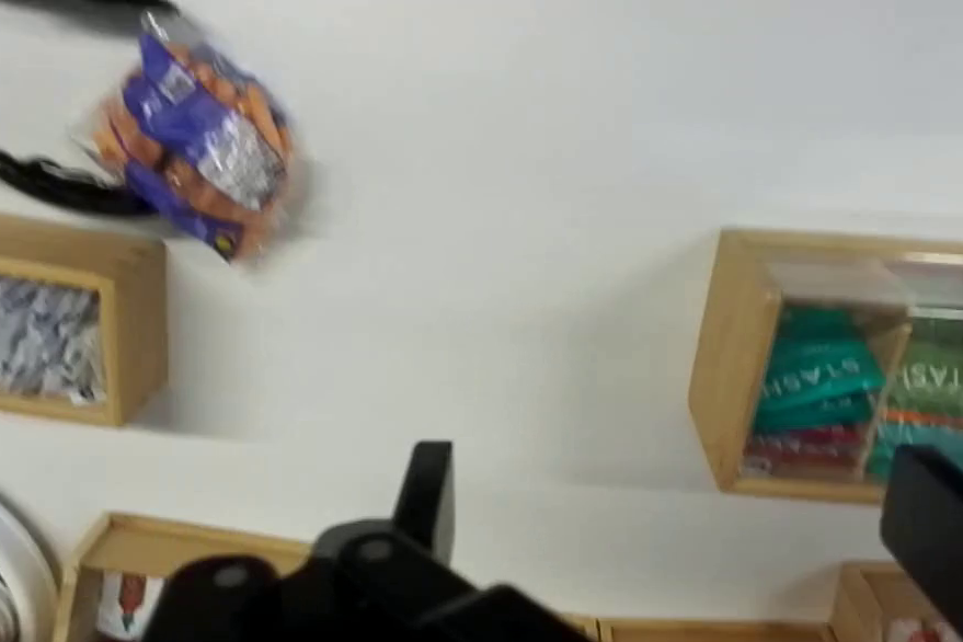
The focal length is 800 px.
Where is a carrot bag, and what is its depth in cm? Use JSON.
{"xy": [185, 133], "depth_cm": 39.6}
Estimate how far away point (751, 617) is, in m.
0.571
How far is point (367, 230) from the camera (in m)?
0.462
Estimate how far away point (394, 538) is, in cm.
11.7
